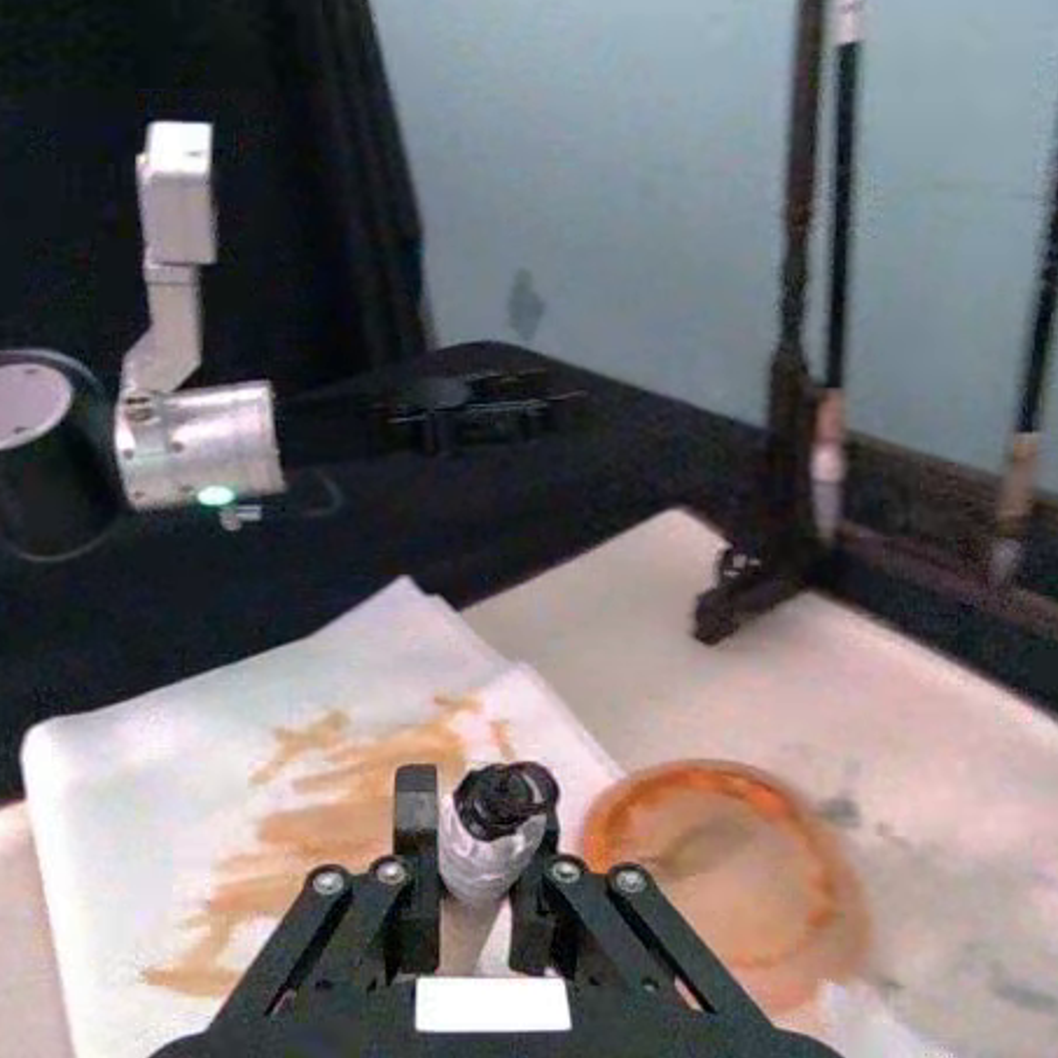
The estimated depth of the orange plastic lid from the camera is 13.1 in.
